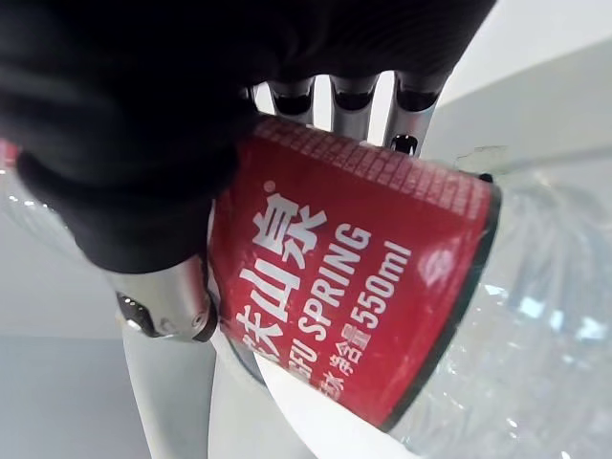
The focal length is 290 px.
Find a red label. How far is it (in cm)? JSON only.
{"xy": [345, 241], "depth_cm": 6.3}
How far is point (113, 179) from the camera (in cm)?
4.8
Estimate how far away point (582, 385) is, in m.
0.061
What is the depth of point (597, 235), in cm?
5.9
